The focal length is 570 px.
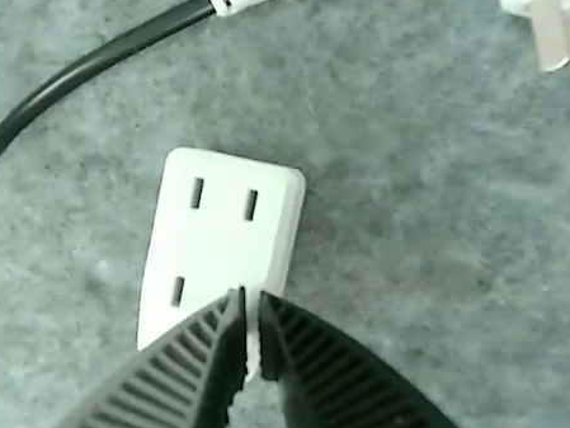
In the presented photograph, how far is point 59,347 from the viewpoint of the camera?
0.498 feet

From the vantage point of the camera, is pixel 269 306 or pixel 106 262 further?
pixel 106 262

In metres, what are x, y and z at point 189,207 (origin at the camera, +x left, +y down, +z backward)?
(0.021, -0.001, -0.125)

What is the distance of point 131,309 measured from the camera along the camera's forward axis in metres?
0.148

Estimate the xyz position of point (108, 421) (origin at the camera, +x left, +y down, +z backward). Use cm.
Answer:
(2.6, 3.1, -8.7)

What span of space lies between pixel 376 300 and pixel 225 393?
5.1 cm

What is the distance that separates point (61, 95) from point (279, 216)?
0.067 metres

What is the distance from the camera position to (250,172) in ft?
0.400

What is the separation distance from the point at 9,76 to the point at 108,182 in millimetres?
36

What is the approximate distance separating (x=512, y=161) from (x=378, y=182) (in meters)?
0.032

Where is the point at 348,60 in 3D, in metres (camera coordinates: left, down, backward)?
(-0.015, -0.037, -0.137)

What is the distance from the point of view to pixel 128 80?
5.65 inches

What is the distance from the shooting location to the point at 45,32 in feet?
0.477

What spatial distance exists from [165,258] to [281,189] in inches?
1.17

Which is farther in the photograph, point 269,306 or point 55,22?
point 55,22

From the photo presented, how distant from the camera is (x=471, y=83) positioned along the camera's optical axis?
133 millimetres

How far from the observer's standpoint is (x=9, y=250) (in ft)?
0.496

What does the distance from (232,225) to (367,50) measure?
53mm

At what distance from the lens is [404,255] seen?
13.9 centimetres

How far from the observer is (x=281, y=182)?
121mm
